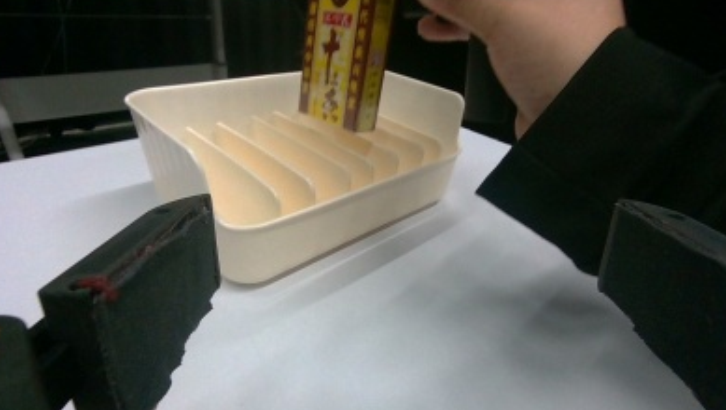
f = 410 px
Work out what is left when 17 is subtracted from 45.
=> Subtracting 17 from 45 leaves 28.
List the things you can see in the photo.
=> I can see a divided cream container, a small yellow box with dark markings, a person's hand and dark-sleeved arm, a pale tabletop and two dark gripper jaws.
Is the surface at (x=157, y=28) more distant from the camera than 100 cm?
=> Yes.
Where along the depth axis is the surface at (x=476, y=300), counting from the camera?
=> 26 cm.
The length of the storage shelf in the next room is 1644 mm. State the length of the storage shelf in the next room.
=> The storage shelf in the next room is 1644 mm long.
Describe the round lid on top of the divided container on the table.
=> The container has no lid; it's open.
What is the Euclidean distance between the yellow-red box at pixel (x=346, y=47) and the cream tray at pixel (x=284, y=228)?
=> 13 cm.
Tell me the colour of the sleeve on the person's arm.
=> The sleeve is black.
